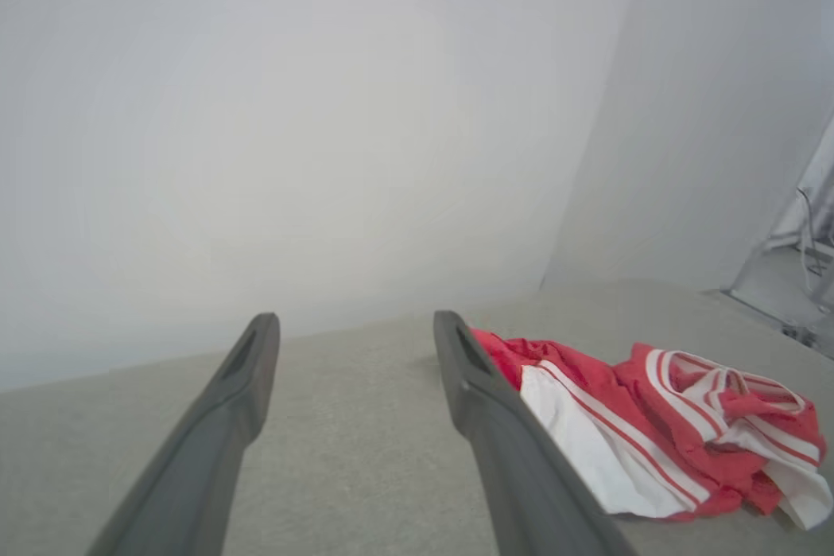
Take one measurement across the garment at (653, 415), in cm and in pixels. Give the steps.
Actual size ~ 12.2 cm
Endpoints: (645, 516), (659, 349)
Apparent size = sqrt((659 - 645)**2 + (516 - 349)**2) = 168 px
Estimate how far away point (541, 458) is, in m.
0.064
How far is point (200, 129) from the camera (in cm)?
42.0
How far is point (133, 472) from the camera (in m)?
0.258
